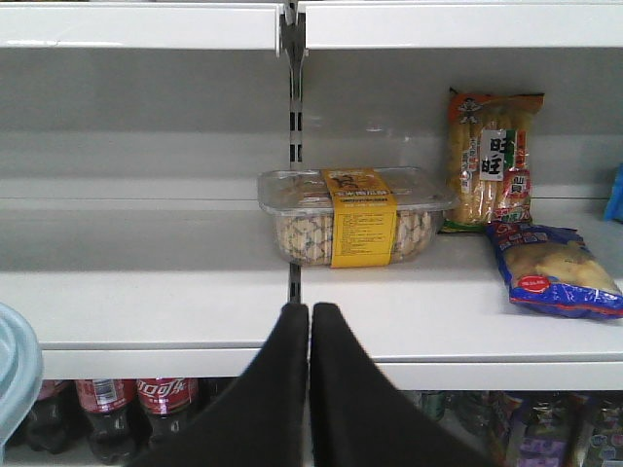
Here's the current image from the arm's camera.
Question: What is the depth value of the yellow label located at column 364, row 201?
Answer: 555 mm

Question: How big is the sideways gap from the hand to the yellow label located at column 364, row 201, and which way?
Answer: 66 mm to the right

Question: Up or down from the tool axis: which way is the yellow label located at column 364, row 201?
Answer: down

